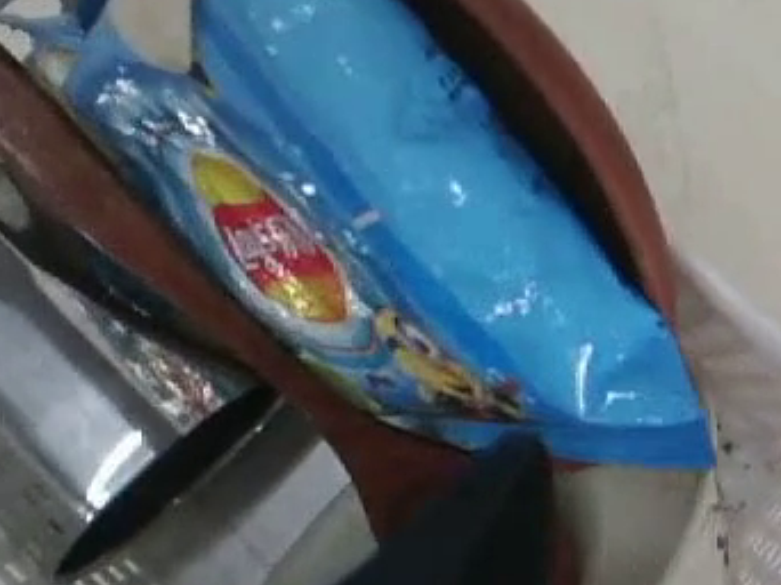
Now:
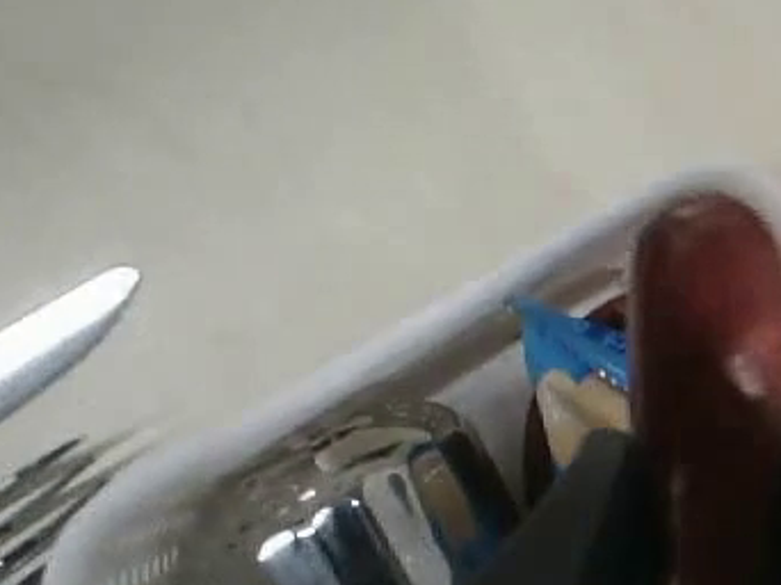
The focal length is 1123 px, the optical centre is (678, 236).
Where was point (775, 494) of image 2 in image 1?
on the gripper
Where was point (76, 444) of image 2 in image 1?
out of view
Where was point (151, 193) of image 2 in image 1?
out of view
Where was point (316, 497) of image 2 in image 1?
out of view
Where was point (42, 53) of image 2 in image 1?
out of view
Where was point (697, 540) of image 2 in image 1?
moved
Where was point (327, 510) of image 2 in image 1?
out of view
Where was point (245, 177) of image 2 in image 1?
out of view
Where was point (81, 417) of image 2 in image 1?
out of view
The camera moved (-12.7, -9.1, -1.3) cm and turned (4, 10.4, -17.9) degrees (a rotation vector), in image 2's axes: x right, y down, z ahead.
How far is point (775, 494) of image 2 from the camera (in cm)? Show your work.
In image 1: it moves with the camera, so can't triangulate
Estimated depth ≈ 11.0 cm
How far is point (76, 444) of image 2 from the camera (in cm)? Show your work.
In image 1: out of view, so can't triangulate
Estimated depth ≈ 26.4 cm
